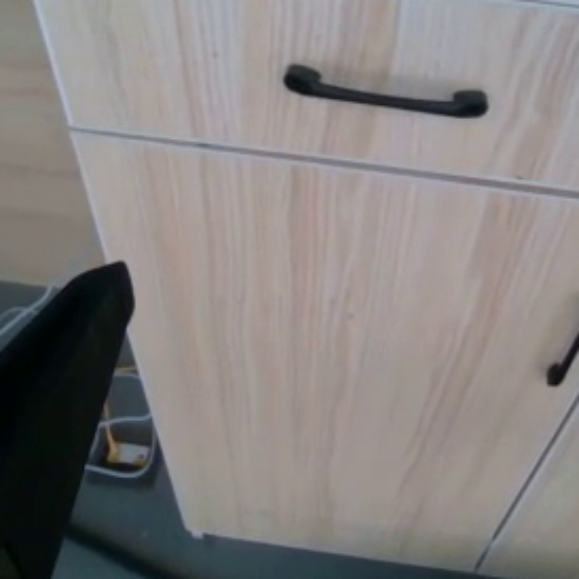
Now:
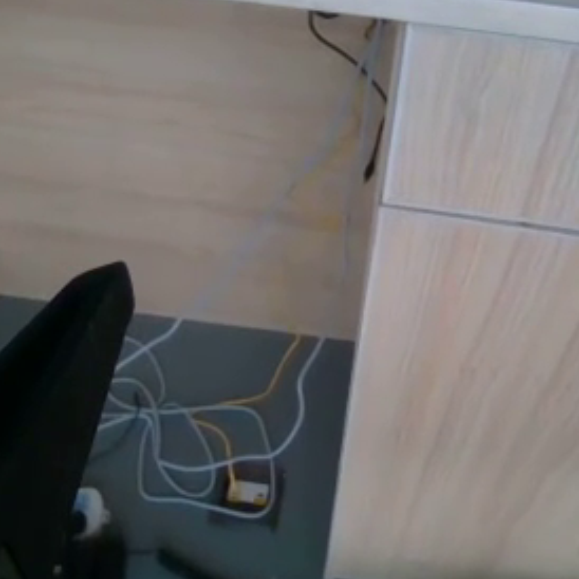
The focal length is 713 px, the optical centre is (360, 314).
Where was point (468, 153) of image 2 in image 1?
[121, 72]
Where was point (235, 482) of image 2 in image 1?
[114, 444]
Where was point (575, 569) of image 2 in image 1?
[407, 516]
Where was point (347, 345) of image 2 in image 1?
hidden
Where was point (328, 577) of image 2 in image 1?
[194, 532]
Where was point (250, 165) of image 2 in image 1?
hidden
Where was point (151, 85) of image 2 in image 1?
[8, 54]
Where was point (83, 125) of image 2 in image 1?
out of view
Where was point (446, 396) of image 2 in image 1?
[211, 329]
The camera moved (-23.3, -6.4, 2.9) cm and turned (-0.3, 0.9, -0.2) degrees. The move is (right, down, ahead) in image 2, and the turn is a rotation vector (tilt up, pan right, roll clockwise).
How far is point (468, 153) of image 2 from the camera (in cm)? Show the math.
In image 1: (121, 72)
Lens distortion: small
Corrected for the turn = (121, 72) rotated by (0.3, -0.9, 0.2) degrees = (109, 66)
Shift in x = 109 - 468 = -359 px
Pixels from centre = 109 - 360 = -251 px
Depth = (focal length * move right - pixels from centre * move ahead) / shift = (713 * (-23.3) - (-251) * 2.9) / (-359) = (-16612.9 - (-727.9)) / (-359) = -15885 / (-359) = 44.2 cm
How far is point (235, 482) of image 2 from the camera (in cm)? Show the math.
In image 1: (114, 444)
Lens distortion: small
Corrected for the turn = (114, 444) rotated by (0.3, -0.9, 0.2) degrees = (101, 440)
Shift in x = 101 - 235 = -134 px
Pixels from centre = 101 - 360 = -259 px
Depth = (focal length * move right - pixels from centre * move ahead) / shift = (713 * (-23.3) - (-259) * 2.9) / (-134) = (-16612.9 - (-751.1)) / (-134) = -15861.8 / (-134) = 118.4 cm
